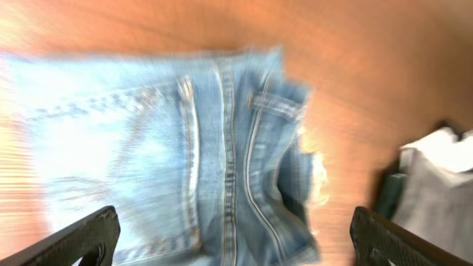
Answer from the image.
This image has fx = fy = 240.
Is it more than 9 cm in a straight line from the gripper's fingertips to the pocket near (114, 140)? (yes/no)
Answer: Yes.
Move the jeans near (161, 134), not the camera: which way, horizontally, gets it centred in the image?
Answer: Right.
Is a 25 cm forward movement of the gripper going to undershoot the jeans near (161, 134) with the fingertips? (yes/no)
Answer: No.
